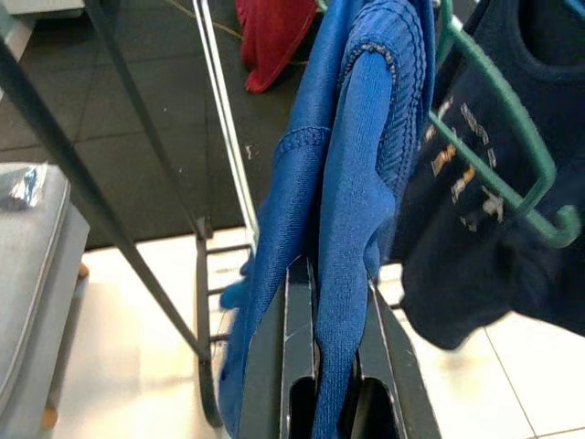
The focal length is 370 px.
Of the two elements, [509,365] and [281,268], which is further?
[509,365]

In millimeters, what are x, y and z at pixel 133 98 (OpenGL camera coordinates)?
(-284, 210, -646)

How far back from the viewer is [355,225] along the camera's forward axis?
85mm

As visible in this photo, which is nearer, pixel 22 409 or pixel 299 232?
pixel 299 232

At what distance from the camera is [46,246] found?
659mm

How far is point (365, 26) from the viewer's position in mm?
107

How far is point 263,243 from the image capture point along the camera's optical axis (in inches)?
4.13

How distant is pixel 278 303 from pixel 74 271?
0.844 meters

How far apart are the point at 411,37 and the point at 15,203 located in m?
0.754

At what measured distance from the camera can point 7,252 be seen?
23.41 inches

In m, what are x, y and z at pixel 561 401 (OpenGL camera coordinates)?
(0.561, -0.386, -0.785)

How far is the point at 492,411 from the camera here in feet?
2.542

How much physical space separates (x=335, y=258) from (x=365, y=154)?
2.8cm

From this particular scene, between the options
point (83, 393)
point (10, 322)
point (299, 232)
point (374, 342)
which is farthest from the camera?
point (83, 393)

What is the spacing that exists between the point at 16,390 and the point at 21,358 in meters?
0.054

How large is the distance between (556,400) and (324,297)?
965mm

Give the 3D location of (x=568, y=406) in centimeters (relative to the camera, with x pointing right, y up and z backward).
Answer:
(56.9, -39.4, -77.9)

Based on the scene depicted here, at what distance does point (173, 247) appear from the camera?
98.3cm

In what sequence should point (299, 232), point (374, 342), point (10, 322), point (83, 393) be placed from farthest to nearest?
point (83, 393)
point (10, 322)
point (299, 232)
point (374, 342)

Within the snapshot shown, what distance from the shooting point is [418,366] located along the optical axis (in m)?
0.070

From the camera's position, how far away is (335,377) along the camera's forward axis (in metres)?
0.070

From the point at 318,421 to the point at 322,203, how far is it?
0.162 feet
